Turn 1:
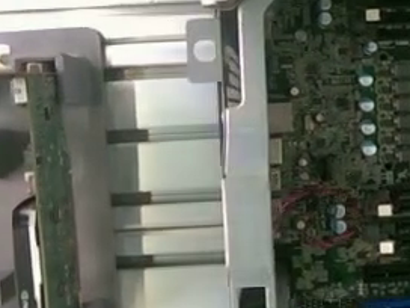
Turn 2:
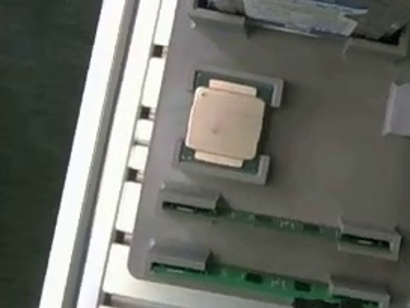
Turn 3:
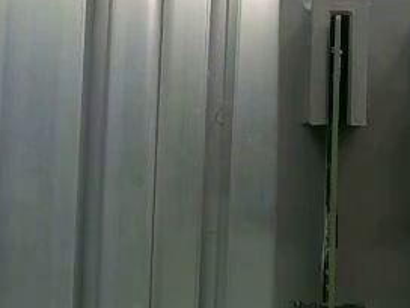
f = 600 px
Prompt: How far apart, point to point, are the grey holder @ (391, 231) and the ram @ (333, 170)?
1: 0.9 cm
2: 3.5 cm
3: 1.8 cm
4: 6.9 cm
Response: 2: 3.5 cm

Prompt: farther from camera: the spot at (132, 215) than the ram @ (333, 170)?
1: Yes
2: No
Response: 1: Yes

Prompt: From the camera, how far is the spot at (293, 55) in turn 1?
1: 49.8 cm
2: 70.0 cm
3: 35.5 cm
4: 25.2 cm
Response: 3: 35.5 cm

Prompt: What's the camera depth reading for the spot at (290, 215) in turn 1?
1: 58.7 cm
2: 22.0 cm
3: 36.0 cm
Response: 3: 36.0 cm

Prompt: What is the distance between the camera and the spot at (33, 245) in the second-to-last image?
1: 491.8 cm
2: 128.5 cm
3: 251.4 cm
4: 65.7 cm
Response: 2: 128.5 cm

